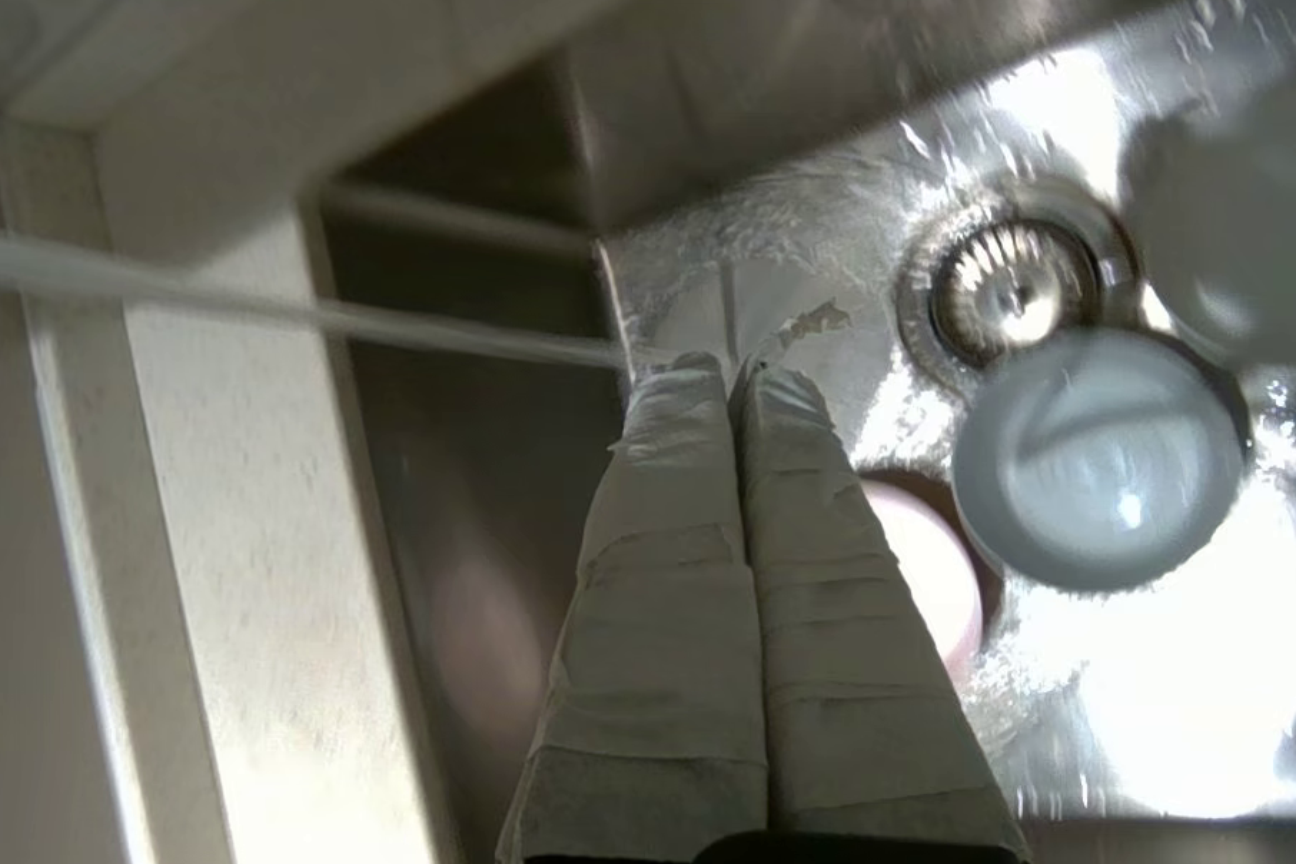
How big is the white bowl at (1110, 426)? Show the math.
Real size ~ 12.6 cm
Edge pixels: (1054, 586), (1143, 336)
Apparent size = sqrt((1143 - 1054)**2 + (586 - 336)**2) = 265 px
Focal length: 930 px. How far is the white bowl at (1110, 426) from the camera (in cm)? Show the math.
Depth = focal length * real size / apparent size = 930 * 12.6 / 265 = 44.2 cm
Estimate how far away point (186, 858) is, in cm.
48.1
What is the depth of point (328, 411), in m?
0.43
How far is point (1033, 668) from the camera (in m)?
0.48
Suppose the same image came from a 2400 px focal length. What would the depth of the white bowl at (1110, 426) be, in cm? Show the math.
Depth = focal length * real size / apparent size = 2400 * 12.6 / 265 = 114.1 cm
